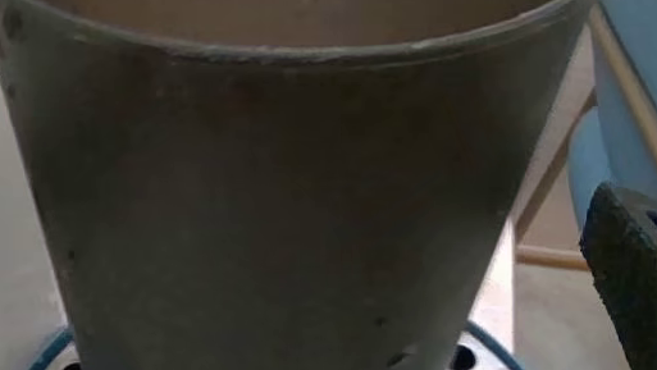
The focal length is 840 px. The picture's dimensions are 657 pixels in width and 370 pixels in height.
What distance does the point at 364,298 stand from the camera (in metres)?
0.116

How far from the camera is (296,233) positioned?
103 mm

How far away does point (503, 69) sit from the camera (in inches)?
3.89

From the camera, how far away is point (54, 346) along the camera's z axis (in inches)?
8.17

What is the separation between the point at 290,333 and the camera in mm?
117

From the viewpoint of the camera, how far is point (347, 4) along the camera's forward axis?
0.522 ft

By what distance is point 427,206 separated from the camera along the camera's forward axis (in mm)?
108

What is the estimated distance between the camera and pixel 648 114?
28.30 inches
